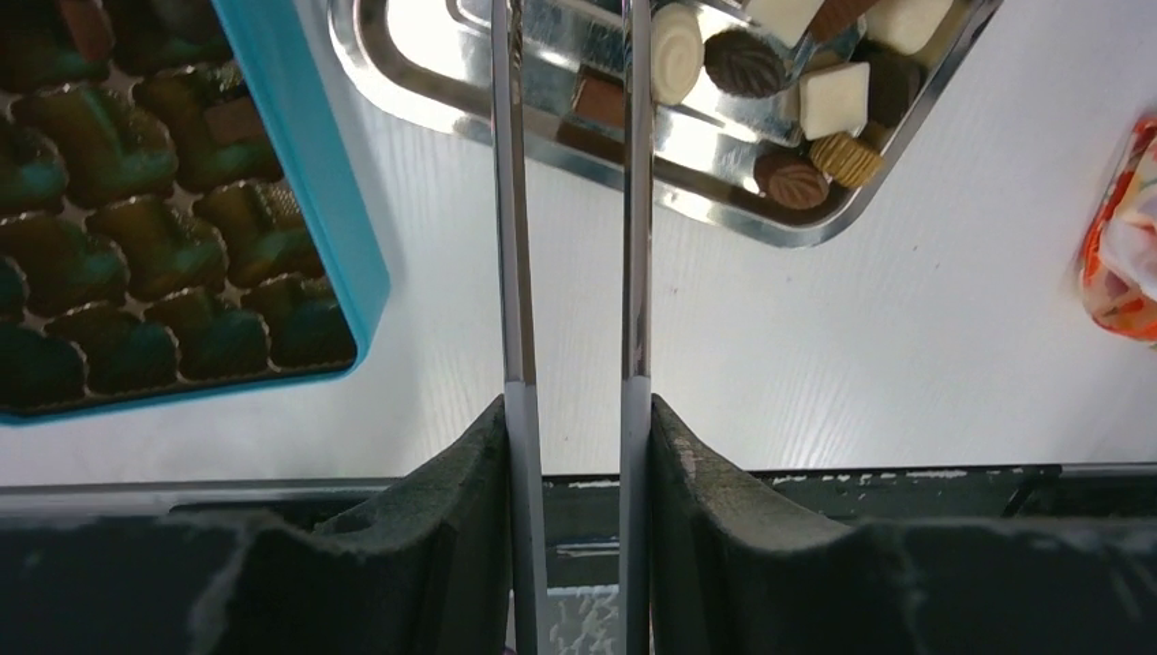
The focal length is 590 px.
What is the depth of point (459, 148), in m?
0.273
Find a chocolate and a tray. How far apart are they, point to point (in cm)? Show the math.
Chocolate: pixel (741, 60), depth ≈ 24.7 cm
Tray: pixel (411, 44), depth ≈ 24.6 cm
Gap in the image plane ≈ 13.9 cm
Depth gap = 24.7 − 24.6 = 0.1 cm
Distance = √(gap in the image plane² + depth gap²) = √(13.9² + 0.1²) = 13.9 cm
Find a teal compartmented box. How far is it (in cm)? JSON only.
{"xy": [194, 280], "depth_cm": 25.5}
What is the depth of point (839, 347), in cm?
35.8
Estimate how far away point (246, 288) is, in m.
0.249
